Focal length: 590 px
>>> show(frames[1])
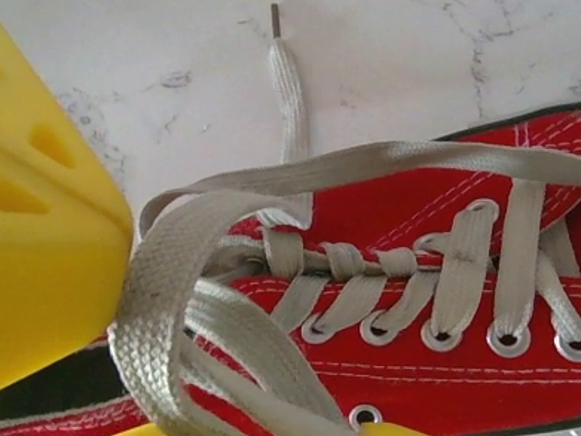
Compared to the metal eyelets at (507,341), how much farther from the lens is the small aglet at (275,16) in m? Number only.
0.094
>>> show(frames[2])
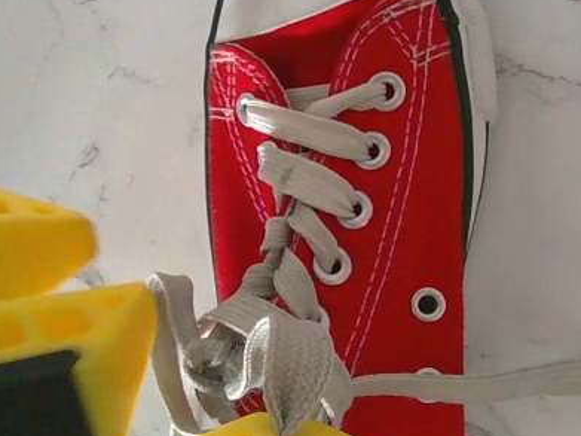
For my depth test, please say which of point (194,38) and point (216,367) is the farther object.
point (194,38)
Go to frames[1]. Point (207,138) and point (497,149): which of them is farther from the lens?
point (207,138)
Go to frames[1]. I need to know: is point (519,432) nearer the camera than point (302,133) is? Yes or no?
yes
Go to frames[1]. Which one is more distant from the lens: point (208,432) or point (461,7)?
point (461,7)
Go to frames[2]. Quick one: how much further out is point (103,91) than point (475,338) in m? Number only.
0.079
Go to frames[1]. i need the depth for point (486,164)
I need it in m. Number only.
0.158
